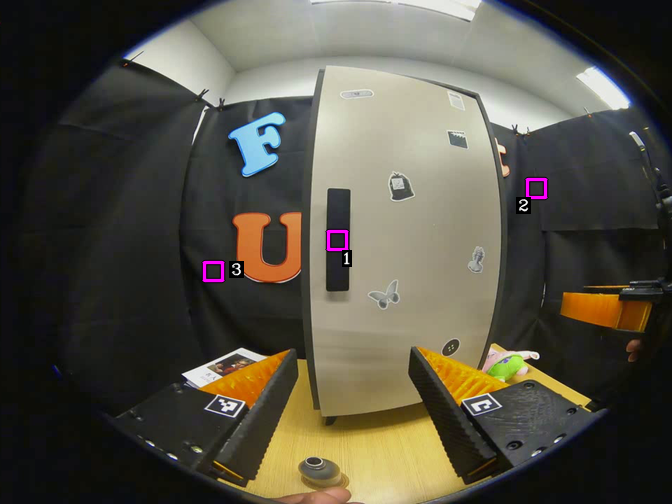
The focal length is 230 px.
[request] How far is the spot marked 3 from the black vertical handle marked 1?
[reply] approximately 68.7 cm
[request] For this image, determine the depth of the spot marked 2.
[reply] approximately 81.7 cm
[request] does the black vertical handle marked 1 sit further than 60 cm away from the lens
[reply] no
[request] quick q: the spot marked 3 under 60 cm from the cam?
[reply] no
